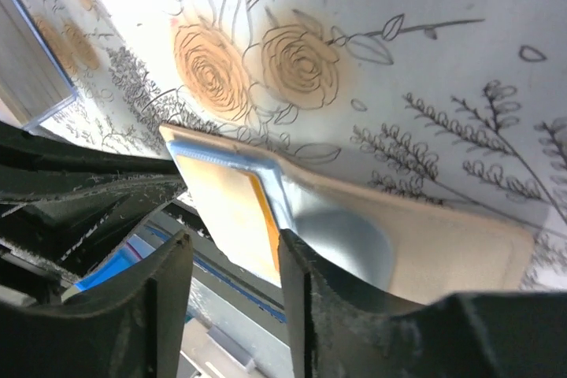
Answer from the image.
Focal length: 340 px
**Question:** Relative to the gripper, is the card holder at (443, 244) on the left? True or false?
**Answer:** False.

